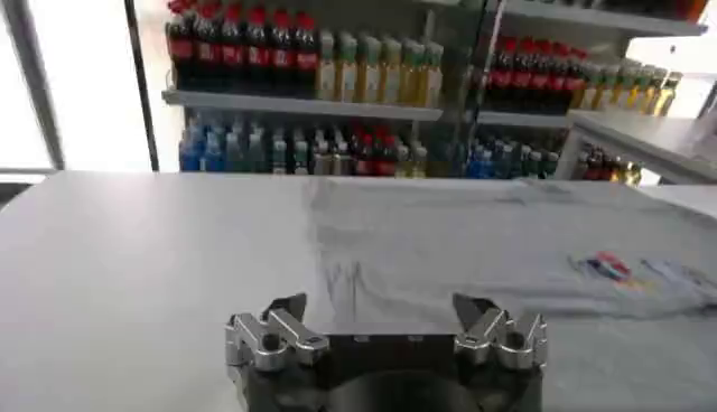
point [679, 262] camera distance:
0.411 m
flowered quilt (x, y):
Not found
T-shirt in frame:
Yes
